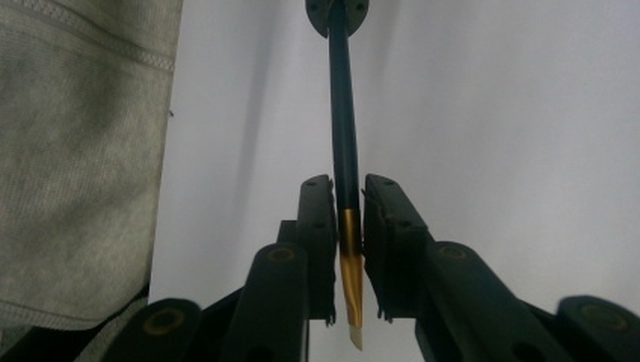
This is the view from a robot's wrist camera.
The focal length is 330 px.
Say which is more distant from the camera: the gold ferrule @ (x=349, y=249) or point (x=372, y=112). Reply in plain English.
When the gold ferrule @ (x=349, y=249) and point (x=372, y=112) are compared by camera distance, the farther is point (x=372, y=112).
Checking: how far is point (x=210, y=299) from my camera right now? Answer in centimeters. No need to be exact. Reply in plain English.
Looking through the camera, point (x=210, y=299) is about 22 cm away.
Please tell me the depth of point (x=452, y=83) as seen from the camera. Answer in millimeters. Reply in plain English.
Point (x=452, y=83) is at a depth of 191 mm.
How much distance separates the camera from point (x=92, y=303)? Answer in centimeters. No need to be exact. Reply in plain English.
From the lens, point (x=92, y=303) is about 23 cm away.
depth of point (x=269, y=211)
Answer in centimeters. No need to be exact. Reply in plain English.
Point (x=269, y=211) appears at a camera distance of 20 cm.
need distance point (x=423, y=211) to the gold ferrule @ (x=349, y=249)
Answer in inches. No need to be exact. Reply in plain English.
A string stretched from point (x=423, y=211) to the gold ferrule @ (x=349, y=249) would measure 5 in.
